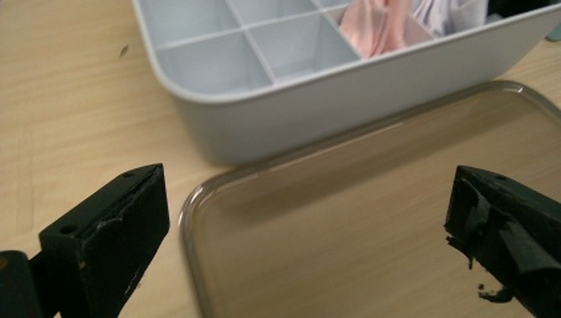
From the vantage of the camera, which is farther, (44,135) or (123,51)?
(123,51)

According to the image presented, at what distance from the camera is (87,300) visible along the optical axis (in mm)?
58

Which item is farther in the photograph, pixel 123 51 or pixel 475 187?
pixel 123 51

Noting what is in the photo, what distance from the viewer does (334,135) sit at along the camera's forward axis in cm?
22.4

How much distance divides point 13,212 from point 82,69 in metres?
0.133

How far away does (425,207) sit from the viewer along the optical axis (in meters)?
0.195

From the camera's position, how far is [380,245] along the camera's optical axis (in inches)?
7.14

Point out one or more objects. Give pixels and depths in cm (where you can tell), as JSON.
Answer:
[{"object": "clear lid", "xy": [371, 219]}, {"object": "divided box", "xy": [318, 100], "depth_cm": 17.2}]

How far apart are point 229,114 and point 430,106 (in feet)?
0.578

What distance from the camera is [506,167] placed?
0.697 ft

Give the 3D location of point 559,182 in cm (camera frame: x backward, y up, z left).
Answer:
(-20.7, -1.7, -20.2)

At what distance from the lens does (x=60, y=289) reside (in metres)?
0.058

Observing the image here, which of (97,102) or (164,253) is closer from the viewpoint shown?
(164,253)

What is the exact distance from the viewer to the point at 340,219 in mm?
190

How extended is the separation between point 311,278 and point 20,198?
19.9cm

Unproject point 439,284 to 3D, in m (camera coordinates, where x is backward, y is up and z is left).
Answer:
(-0.171, -0.075, -0.096)

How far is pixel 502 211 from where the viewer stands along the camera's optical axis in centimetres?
7.0

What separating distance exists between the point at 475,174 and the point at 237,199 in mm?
145
